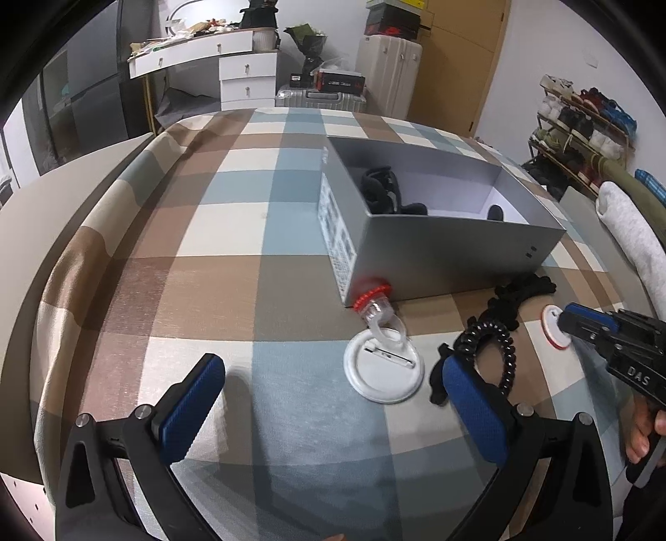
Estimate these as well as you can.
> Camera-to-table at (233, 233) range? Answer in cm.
17.6 centimetres
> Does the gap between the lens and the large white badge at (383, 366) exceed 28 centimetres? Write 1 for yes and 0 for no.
0
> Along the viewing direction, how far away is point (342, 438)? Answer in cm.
10.3 centimetres
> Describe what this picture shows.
A gripper with blue pads reaches over a checkered tablecloth holding an open grey box, a round white badge and black hair ties, while a hand holds another gripper at the right and a cluttered room lies behind.
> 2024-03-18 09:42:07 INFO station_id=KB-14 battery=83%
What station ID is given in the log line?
KB-14
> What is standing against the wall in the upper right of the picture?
It is a rack with several pairs of shoes on it.
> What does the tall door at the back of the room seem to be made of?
It seems to be made of wood.
